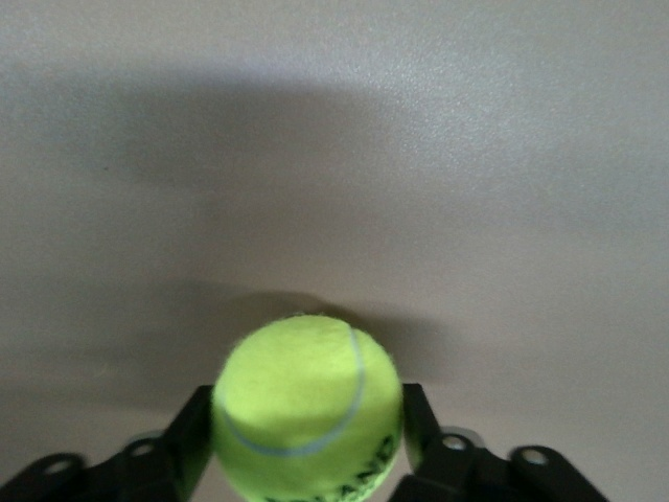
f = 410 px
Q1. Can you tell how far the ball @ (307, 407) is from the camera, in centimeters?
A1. 12.3 centimeters

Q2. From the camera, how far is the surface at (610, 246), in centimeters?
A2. 15.9 centimeters

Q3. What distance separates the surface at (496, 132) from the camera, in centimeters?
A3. 14.5 centimeters

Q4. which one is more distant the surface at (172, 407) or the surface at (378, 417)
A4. the surface at (172, 407)

